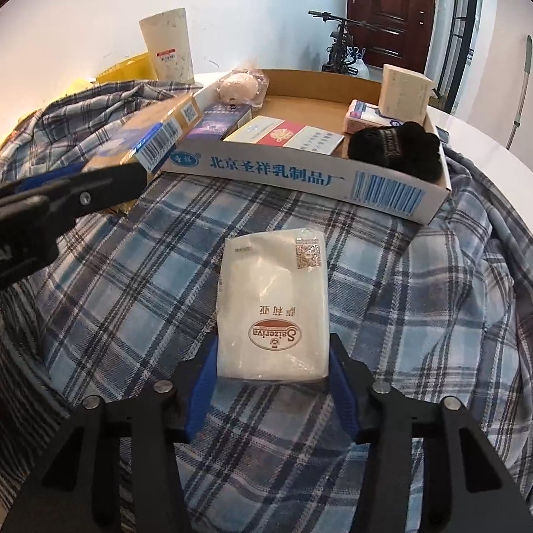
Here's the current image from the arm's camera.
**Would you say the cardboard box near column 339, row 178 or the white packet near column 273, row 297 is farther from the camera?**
The cardboard box, it's more distant.

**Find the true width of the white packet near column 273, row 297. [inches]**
Maybe 2in.

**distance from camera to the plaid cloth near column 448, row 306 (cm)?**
Roughly 11cm from the viewpoint.

